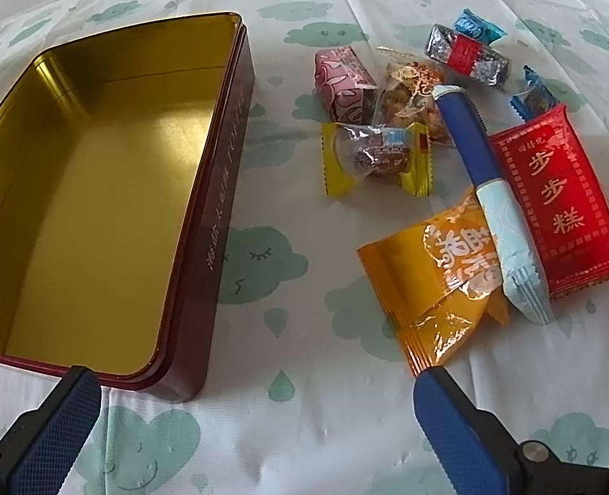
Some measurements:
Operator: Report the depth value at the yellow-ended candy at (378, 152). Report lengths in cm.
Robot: 19.5 cm
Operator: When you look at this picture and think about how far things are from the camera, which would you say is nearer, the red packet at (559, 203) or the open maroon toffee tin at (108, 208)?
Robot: the red packet
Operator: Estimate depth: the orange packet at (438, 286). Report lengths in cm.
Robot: 15.9 cm
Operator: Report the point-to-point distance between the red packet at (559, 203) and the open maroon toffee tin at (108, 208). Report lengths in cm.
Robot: 25.6 cm
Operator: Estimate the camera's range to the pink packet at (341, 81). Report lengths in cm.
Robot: 21.2 cm
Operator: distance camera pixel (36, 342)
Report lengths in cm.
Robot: 17.2 cm
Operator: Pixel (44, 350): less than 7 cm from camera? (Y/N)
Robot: N
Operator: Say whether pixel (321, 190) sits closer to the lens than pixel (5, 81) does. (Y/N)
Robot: Y
